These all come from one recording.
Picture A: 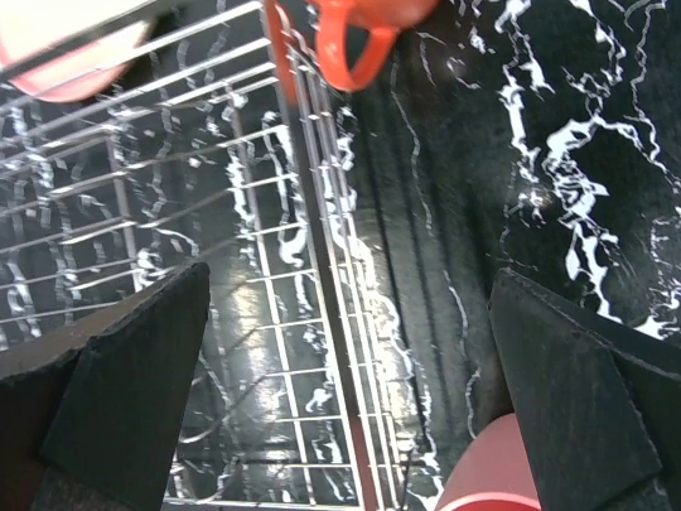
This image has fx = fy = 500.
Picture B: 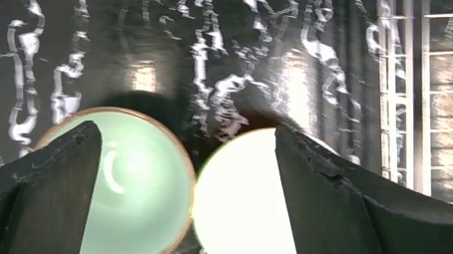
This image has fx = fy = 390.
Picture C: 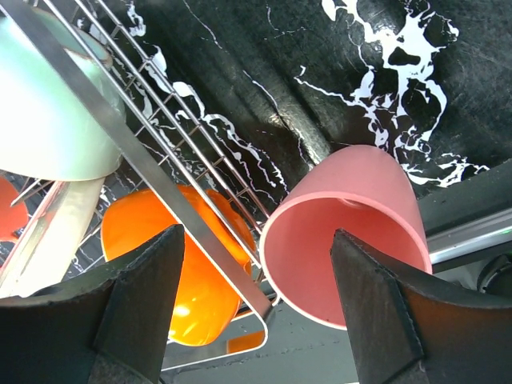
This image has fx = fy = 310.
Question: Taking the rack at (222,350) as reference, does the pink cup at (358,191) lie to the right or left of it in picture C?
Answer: Right

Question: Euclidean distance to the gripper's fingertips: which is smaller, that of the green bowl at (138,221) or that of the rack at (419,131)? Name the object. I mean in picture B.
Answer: The green bowl

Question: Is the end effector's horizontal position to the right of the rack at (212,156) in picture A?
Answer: Yep

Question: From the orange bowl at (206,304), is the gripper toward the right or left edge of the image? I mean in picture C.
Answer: Right

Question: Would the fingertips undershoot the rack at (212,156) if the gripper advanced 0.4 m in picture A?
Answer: Nope

